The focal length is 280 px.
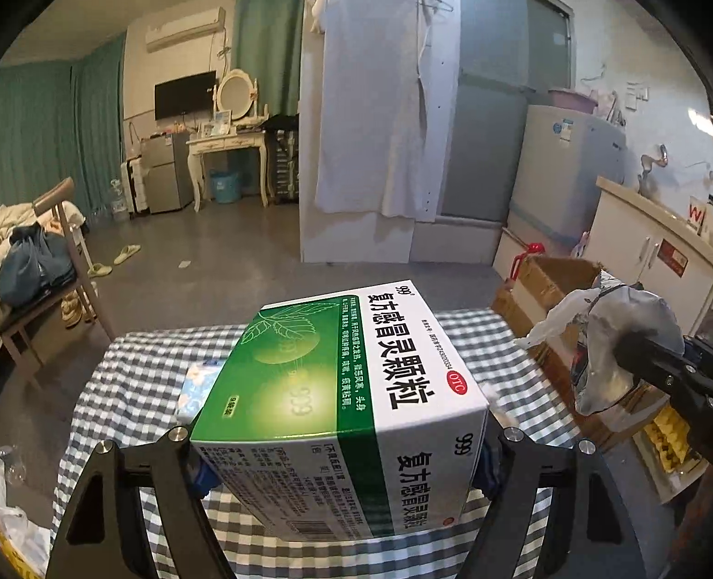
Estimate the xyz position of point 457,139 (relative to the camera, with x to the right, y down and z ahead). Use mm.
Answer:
(540, -802, 1289)

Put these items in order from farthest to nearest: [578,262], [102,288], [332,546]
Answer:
[102,288]
[578,262]
[332,546]

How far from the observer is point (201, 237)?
72.25 inches

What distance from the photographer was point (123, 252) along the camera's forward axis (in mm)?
1577

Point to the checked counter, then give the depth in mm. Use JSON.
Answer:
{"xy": [140, 374], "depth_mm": 255}

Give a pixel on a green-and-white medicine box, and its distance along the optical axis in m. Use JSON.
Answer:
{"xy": [342, 397], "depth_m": 0.067}

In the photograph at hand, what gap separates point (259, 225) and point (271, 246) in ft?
1.39

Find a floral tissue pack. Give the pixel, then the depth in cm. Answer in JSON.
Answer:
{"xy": [198, 388], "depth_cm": 23.6}

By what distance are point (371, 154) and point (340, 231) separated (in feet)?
1.43

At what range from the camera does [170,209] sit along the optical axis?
236.7cm

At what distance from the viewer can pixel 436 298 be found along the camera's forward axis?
1.35 m

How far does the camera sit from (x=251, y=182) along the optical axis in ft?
8.58

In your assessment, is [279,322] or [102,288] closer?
[279,322]

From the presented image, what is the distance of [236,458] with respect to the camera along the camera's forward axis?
59 mm

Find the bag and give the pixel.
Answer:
(600, 346)

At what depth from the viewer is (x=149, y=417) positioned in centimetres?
21.7

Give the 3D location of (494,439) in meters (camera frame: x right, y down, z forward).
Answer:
(0.042, 0.044, 0.069)

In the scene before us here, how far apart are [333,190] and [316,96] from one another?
1.539 feet

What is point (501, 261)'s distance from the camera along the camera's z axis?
159.6 cm

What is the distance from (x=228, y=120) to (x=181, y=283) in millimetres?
1826

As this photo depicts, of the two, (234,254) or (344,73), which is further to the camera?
(234,254)
